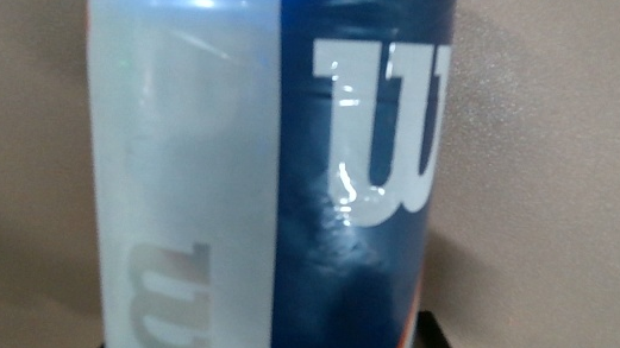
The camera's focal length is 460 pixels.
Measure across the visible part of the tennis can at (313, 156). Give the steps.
Actual size ≈ 7.6 cm
Endpoints: (93, 156), (437, 156)
Size in pixels = 437 - 93 = 344 px
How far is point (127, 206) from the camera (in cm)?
8.9
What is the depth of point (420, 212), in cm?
10.9
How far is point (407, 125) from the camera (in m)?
0.095
